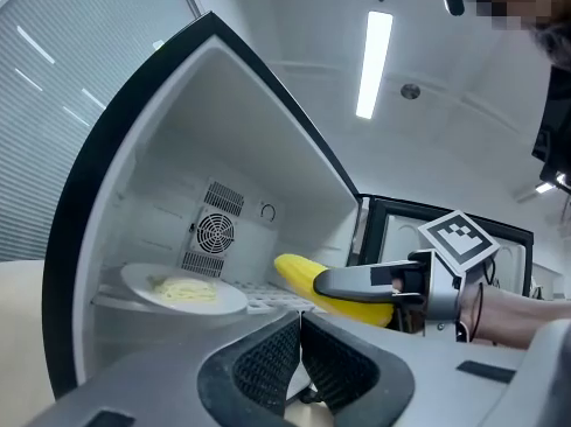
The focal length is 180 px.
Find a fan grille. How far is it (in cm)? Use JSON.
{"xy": [216, 229], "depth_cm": 32.9}
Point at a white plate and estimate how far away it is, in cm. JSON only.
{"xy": [229, 301], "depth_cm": 18.8}
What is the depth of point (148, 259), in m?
0.24
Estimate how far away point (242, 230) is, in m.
0.39
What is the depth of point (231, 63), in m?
0.12
